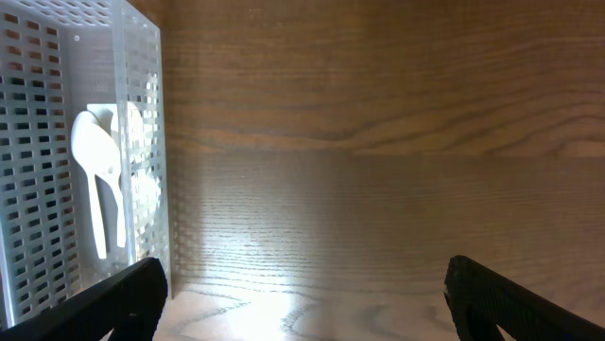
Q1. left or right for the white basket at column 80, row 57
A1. The white basket at column 80, row 57? left.

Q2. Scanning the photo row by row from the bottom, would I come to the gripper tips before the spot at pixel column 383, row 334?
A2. No.

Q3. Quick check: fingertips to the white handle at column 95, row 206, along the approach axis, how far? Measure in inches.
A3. 8.8 in along the approach axis.

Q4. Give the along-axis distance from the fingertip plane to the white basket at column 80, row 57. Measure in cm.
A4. 27.4 cm more.

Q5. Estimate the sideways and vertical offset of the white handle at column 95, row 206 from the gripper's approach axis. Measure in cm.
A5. To center the white handle at column 95, row 206 on the tool axis, the gripper moves 23.4 cm left and 11.2 cm down.

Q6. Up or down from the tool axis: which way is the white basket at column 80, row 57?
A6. For pointing at the white basket at column 80, row 57, the required vertical shift in gripper coordinates is up.

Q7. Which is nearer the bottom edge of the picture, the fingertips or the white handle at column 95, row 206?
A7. The fingertips are nearer the bottom of the picture than the white handle at column 95, row 206.

